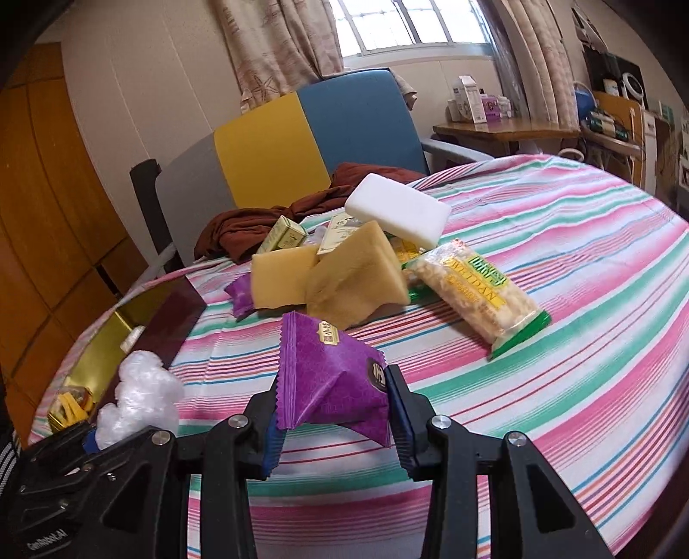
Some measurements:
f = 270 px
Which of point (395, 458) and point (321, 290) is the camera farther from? Measured from the camera, the farther of point (395, 458) and point (321, 290) is point (321, 290).
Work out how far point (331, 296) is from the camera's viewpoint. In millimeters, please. Point (331, 296) appears at a camera distance of 197 mm.
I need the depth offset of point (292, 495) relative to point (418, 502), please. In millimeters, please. The depth of point (292, 495) exceeds that of point (418, 502) by 21 mm.
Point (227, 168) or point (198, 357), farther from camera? Looking at point (227, 168) and point (198, 357), the one further back is point (227, 168).
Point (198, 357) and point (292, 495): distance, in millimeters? The straight-line distance between point (198, 357) and point (292, 495) is 187 mm.
